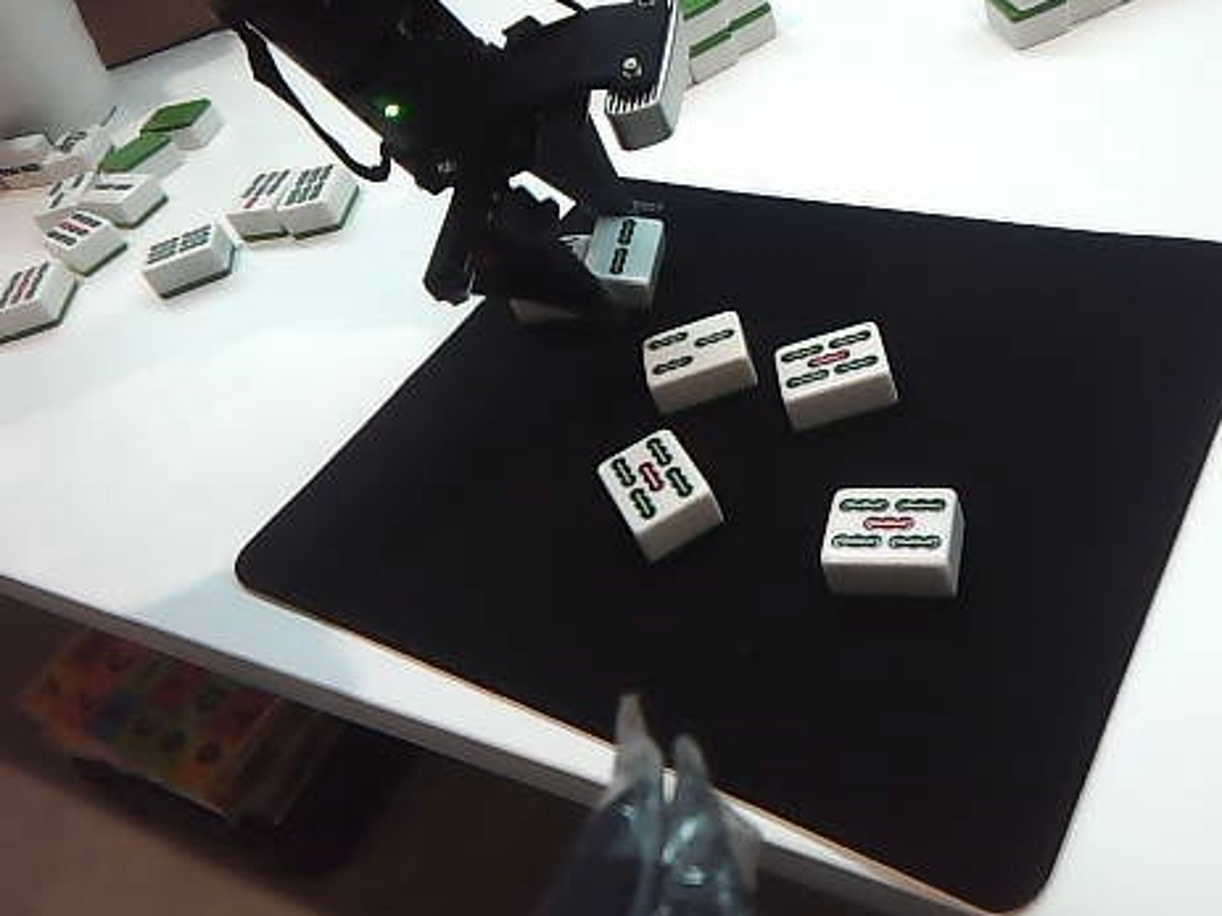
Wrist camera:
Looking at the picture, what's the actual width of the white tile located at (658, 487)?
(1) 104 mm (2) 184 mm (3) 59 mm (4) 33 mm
4
